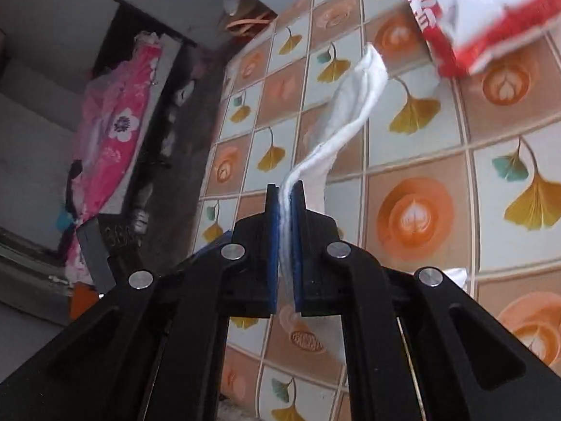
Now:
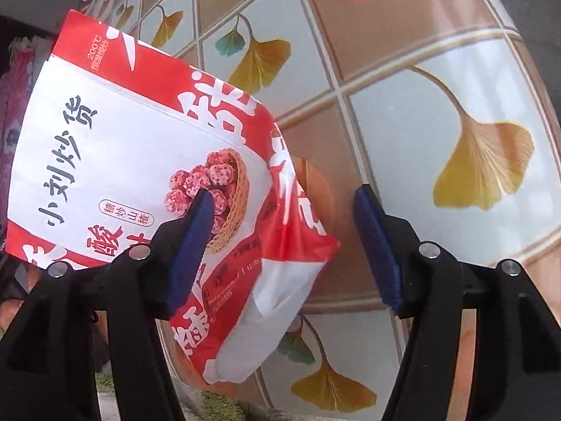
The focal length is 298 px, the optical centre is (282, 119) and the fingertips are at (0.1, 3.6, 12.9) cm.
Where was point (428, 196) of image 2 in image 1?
out of view
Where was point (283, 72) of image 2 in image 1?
out of view
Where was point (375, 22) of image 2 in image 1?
out of view
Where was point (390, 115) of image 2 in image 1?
out of view
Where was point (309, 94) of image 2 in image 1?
out of view
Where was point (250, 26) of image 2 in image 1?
[534, 158]
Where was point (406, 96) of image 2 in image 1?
out of view
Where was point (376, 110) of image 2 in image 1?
out of view
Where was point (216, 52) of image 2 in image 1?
[494, 171]
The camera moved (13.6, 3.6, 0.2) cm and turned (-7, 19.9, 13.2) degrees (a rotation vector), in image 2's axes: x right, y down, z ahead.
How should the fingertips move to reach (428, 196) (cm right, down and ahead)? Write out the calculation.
Match in image 1: out of view, so can't triangulate
Estimated depth ≈ 11.1 cm
Right of the camera ≈ 6.1 cm
Down from the camera ≈ 3.2 cm
Offset = (right, down, depth) − fingertips = (6.1, 3.2, 11.1) − (0.1, 3.6, 12.9) = (6.0, -0.4, -1.8) cm
Is that point where the fingertips would close? no
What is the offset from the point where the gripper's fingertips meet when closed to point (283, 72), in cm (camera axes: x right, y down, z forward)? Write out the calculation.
Match in image 1: out of view, so can't triangulate
Estimated depth ≈ 17.2 cm
Right of the camera = (x − centre x) × depth / focal length = (283 − 282) × 17.2 / 298 = 0.1 cm
Down from the camera = (y − centre y) × depth / focal length = (72 − 119) × 17.2 / 298 = -2.7 cm
Offset = (right, down, depth) − fingertips = (0.1, -2.7, 17.2) − (0.1, 3.6, 12.9) = (0.0, -6.3, 4.3) cm
Is that point where the fingertips would close? no
